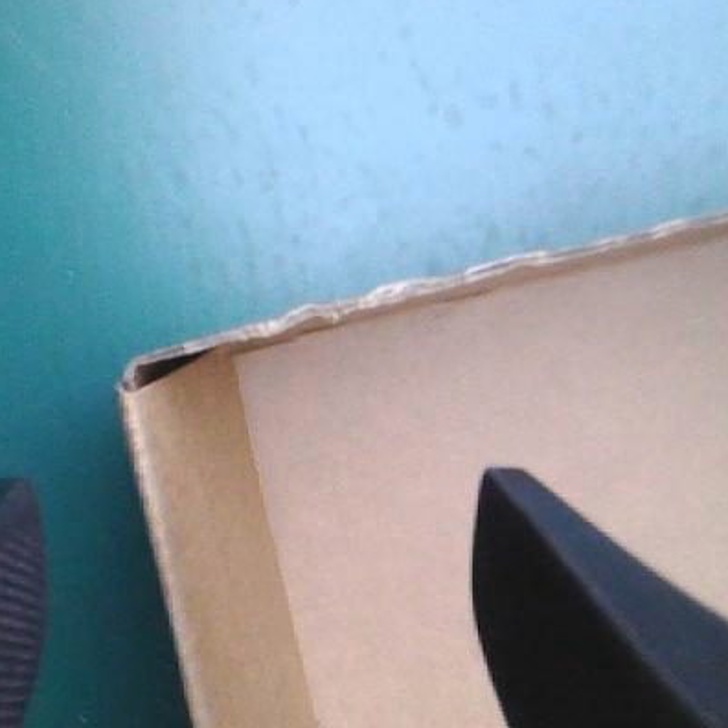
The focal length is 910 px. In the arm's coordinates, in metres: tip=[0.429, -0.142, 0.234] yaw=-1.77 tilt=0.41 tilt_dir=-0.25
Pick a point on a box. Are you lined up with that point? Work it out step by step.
Box: at (657, 368)
Going straight down, the gripper lands at: (246, 429)
Offset right in the image ≈ 0.125 m
Offset up in the image ≈ 0.014 m
Image right, in the arm's axes = (cos(yaw), sin(yaw)) = (cos(-1.77), sin(-1.77)) = (-0.198, -0.980)
Image up, in the arm's axes = (-sin(yaw), cos(yaw)) = (0.980, -0.198)
Move = offset right * image right + offset up * image up = 0.125 * (-0.198, -0.980) + 0.014 * (0.980, -0.198) = (-0.011, -0.125) m
Goal = tip + move = (0.429, -0.142) + (-0.011, -0.125) = (0.418, -0.267) m
Distance to move = sqrt((-0.011)^2 + (-0.125)^2) = 0.125 m
Lined up (within 0.02 m)? 0.125 >= 0.02, so no
